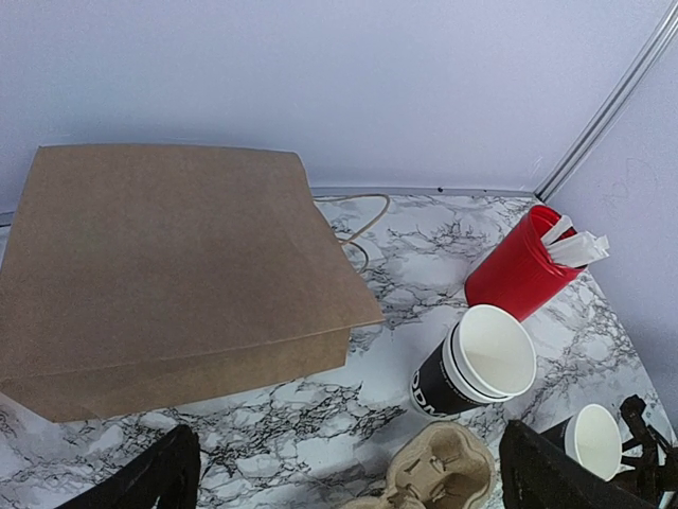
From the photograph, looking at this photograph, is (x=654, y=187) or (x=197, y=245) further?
(x=654, y=187)

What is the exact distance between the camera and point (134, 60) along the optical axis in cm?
29.3

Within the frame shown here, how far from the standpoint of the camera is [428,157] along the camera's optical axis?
0.583 m

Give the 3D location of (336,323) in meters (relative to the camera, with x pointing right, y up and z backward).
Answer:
(-0.007, -0.047, -0.268)

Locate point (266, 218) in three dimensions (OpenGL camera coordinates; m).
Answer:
(-0.072, 0.039, -0.321)

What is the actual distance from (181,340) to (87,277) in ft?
0.319

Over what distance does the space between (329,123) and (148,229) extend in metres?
0.286

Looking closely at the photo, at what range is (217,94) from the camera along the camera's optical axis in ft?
1.210

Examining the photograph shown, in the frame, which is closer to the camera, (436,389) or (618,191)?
(436,389)

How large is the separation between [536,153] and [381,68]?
44.6 cm

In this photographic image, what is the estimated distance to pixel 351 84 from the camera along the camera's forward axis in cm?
41.9

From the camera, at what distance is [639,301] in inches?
23.62

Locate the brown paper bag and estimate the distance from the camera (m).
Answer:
(159, 265), 0.257 m

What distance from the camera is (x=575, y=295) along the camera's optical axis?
23.05 inches

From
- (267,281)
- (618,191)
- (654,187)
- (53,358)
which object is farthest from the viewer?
(618,191)

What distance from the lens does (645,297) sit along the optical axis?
58.5 cm

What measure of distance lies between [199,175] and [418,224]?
0.344 metres

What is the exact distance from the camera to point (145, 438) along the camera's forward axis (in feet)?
0.873
